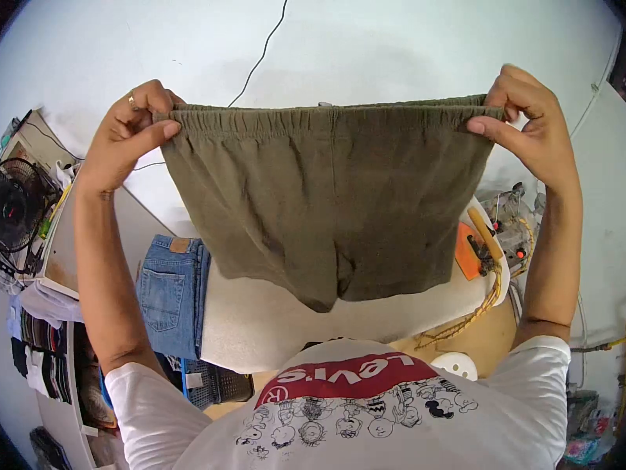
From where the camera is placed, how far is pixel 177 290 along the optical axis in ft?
1.96

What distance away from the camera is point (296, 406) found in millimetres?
196

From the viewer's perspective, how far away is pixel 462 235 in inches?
24.36

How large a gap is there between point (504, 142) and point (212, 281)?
2.247ft

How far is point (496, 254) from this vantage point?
1.668 feet

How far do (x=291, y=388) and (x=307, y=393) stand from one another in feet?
0.06

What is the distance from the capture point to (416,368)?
0.23 metres

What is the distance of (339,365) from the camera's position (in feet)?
0.90

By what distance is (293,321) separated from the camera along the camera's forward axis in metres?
0.59

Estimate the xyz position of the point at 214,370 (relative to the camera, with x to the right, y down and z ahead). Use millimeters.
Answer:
(-451, 614, 899)

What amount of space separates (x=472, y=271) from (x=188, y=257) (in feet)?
2.69

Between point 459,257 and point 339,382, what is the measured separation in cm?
53.6

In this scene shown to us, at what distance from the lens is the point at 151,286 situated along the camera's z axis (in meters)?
0.60

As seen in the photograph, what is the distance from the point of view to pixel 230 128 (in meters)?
0.18

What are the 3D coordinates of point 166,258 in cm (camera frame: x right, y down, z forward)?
(-44.3, 7.1, 63.0)

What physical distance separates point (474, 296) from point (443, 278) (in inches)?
12.53

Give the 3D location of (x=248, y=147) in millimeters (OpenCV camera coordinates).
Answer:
(-56, -75, 194)

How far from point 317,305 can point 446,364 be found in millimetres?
811
